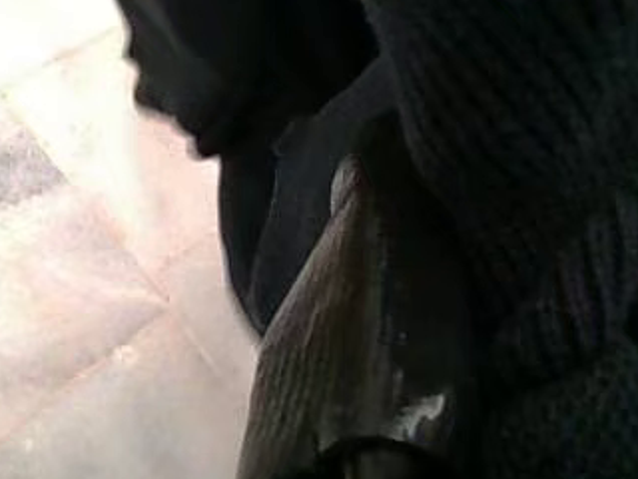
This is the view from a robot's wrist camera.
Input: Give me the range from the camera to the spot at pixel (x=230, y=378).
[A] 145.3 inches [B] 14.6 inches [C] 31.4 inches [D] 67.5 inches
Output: C
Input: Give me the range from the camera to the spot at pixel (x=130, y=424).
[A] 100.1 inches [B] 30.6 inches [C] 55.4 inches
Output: B
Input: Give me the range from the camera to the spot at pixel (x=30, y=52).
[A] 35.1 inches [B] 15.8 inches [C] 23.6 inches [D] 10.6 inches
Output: A
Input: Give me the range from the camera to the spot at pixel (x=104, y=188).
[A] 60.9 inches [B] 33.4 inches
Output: B
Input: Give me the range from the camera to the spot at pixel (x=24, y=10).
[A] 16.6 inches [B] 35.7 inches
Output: B
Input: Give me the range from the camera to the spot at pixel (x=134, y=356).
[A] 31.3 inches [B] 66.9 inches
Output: A
